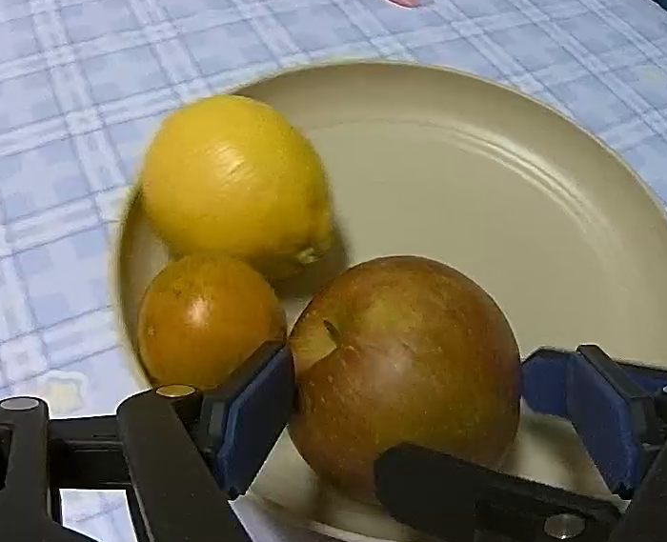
How far back from the lens is the spot at pixel (192, 272)? 17.4 centimeters
How far into the scene is the spot at pixel (562, 64), counting from the camera? 33.9 centimeters
Work out whether the spot at pixel (392, 283) or the spot at pixel (490, 236) is the more distant one. The spot at pixel (490, 236)
Estimate the distance between the camera and the spot at pixel (298, 195). 19.5 centimeters
Find the distance between the spot at pixel (594, 177) and the camera. 26.0 centimeters
